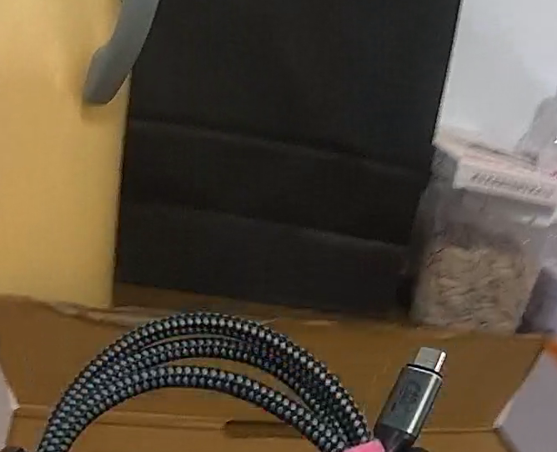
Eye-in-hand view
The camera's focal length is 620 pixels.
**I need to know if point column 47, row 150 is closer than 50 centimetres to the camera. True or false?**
True.

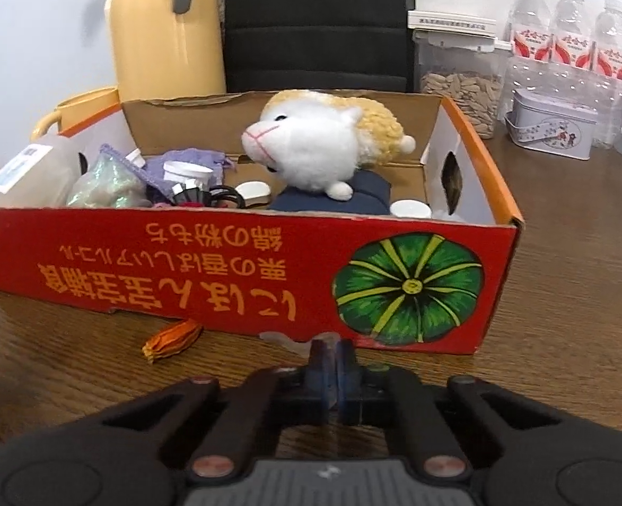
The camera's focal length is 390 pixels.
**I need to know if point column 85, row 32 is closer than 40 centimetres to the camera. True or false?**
False.

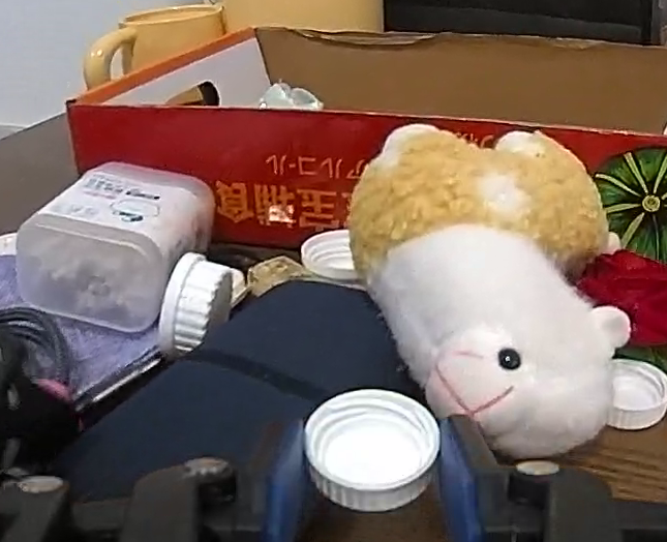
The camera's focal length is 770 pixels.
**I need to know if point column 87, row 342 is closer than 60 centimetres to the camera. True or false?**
True.

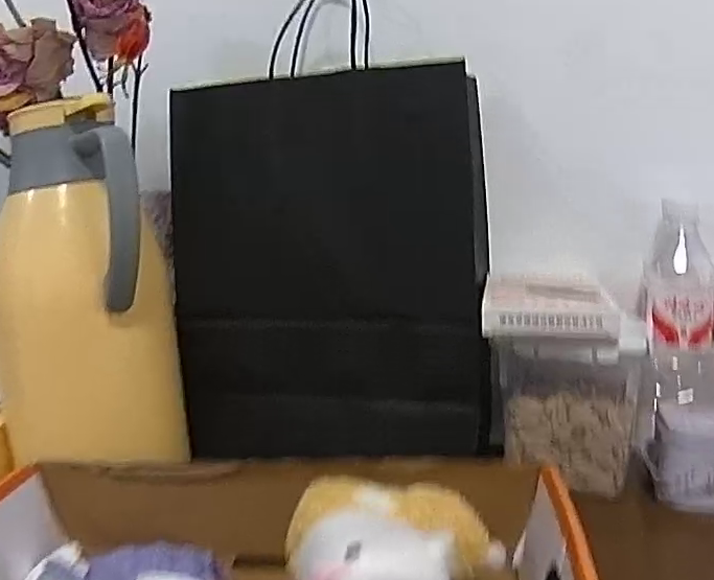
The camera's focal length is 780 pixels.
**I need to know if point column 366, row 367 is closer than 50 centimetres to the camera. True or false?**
False.

